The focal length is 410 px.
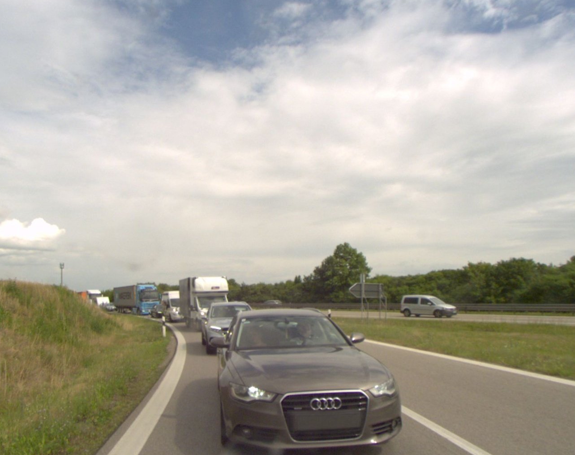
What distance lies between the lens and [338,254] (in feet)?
265

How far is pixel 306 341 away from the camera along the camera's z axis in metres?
5.84

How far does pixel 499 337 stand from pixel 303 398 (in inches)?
775

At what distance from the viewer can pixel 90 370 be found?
35.9 feet

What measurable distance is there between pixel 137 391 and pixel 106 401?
1223mm

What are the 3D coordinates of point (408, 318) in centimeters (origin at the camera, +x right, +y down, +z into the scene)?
(930, 724, 3279)

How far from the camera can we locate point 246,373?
4.20 meters

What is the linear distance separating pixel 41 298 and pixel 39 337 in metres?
8.00

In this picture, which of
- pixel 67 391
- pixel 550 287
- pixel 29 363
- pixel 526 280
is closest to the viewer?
pixel 67 391

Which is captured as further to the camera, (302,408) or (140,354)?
(140,354)

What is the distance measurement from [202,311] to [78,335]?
282 inches

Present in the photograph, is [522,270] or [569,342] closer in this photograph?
[569,342]

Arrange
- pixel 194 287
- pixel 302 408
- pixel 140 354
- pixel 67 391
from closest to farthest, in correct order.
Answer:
pixel 302 408, pixel 67 391, pixel 140 354, pixel 194 287

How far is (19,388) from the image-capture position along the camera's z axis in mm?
8231

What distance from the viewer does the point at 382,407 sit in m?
3.78

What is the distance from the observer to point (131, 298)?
53.5m

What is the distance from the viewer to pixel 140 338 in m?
18.7

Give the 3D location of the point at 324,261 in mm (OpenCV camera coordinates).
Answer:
(6474, 6771, 80077)

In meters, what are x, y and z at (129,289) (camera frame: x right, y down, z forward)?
(-22.61, 8.55, 54.76)

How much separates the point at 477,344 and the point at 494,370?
847 centimetres

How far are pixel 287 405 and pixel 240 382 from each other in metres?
0.66

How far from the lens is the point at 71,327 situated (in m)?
17.3

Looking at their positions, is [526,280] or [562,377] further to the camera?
[526,280]
